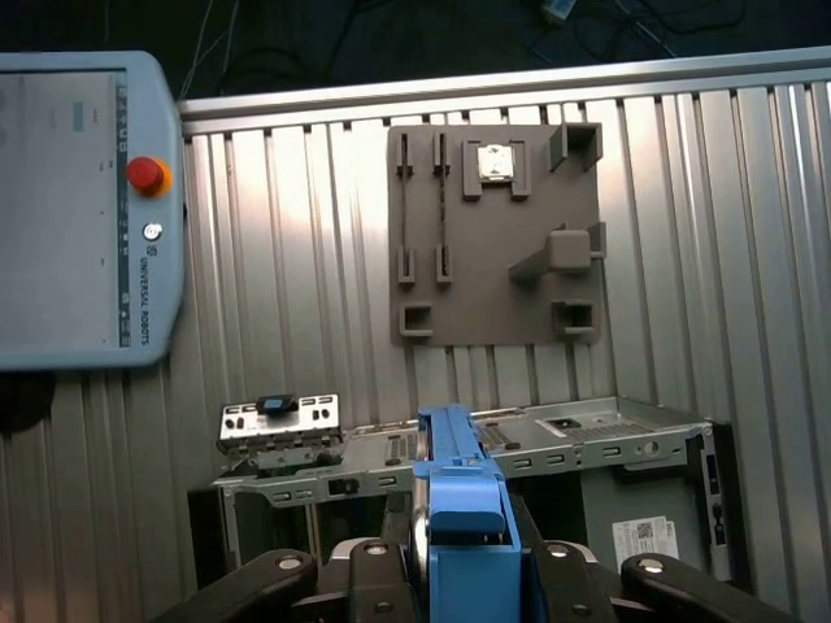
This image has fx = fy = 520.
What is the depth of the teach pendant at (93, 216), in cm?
48.5
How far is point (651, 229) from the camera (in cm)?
51.8
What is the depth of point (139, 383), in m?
0.500
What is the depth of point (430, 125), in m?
0.508
